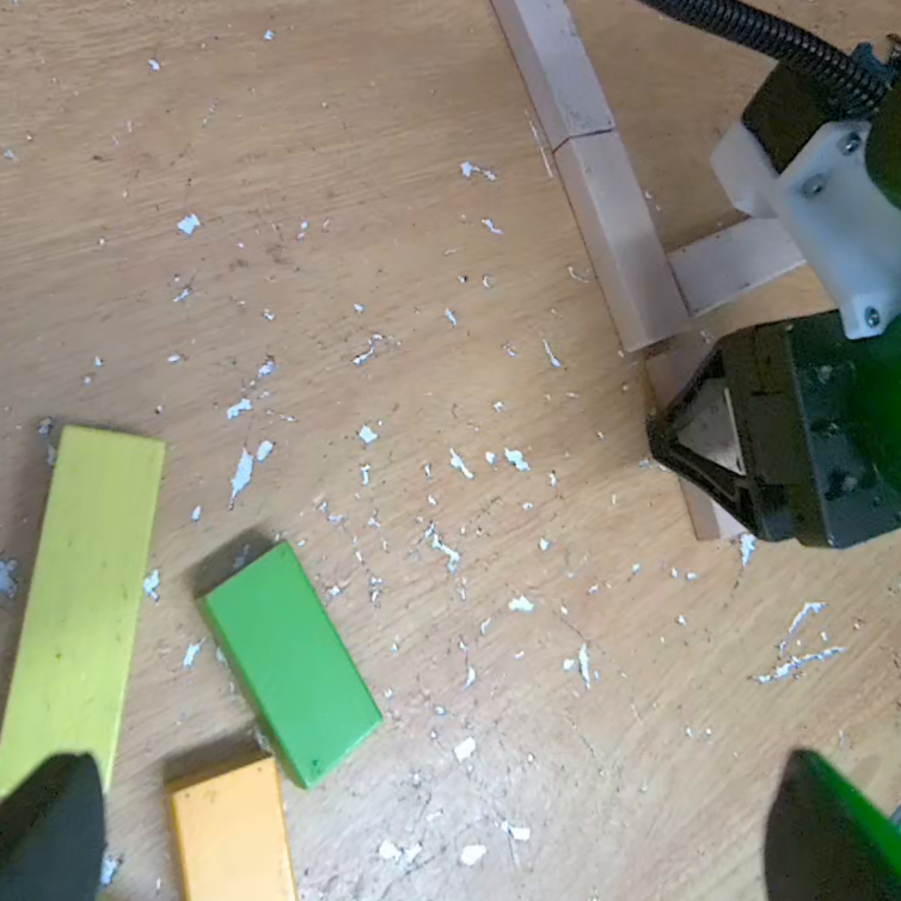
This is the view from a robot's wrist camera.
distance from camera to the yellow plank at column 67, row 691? 21.3 cm
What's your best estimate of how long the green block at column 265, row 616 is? 5.9 cm
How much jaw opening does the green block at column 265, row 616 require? 3.0 cm
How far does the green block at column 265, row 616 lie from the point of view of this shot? 23.8 cm
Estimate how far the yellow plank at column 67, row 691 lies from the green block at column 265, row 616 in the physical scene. 5.5 cm
